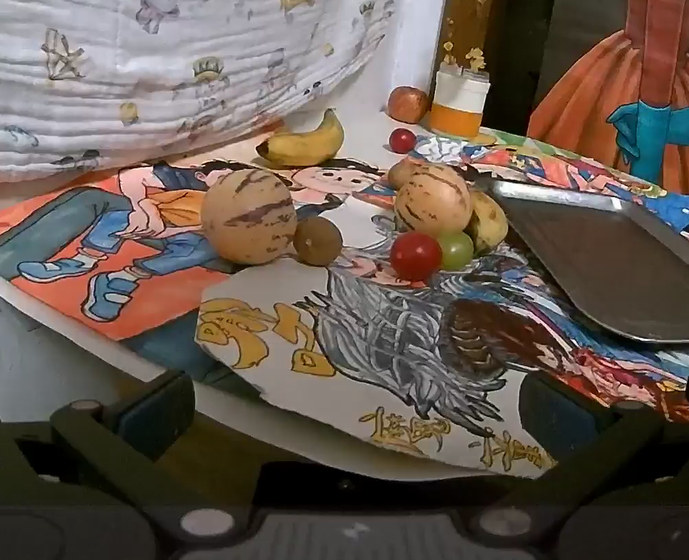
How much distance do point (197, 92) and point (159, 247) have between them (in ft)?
0.461

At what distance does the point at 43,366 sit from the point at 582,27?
104.7 cm

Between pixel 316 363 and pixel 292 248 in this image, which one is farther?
pixel 292 248

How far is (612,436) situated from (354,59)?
59.6 cm

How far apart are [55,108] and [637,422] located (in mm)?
303

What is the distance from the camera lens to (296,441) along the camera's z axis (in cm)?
16.8

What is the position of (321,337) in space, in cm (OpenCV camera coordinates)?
(-0.9, 2.4, 21.2)

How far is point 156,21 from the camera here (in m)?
0.287

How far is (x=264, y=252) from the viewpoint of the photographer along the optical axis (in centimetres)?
26.3

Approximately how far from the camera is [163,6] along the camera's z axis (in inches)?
11.27

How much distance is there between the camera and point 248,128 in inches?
17.84

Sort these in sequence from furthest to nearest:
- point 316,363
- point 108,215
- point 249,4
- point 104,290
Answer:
point 249,4 → point 108,215 → point 104,290 → point 316,363

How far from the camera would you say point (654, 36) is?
0.794 m

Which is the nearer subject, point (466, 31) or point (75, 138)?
point (75, 138)

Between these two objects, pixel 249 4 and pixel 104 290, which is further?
pixel 249 4

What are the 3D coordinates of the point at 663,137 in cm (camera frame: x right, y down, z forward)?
(65.3, -28.5, 86.7)

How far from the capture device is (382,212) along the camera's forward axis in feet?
1.267

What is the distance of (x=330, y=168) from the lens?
0.488 meters

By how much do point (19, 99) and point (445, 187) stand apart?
267 mm

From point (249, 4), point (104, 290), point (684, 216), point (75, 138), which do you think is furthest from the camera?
point (684, 216)

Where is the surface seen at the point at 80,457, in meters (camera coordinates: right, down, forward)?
(-0.044, 0.030, 0.074)

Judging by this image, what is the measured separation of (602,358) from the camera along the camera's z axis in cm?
24.5

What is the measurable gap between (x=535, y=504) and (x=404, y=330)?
17.2cm
